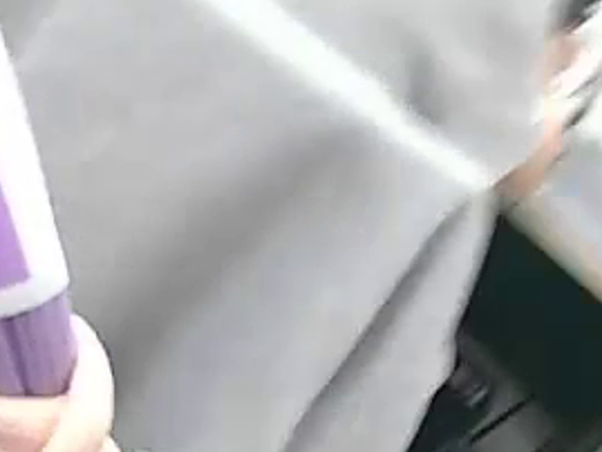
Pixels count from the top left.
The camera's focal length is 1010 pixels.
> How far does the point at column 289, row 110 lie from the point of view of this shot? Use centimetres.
Around 50.9cm.
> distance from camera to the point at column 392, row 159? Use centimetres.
Around 52.3cm.
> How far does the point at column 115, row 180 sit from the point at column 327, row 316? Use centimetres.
Around 13.3cm.
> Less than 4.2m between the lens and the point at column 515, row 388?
Yep.
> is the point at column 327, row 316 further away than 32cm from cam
Yep.
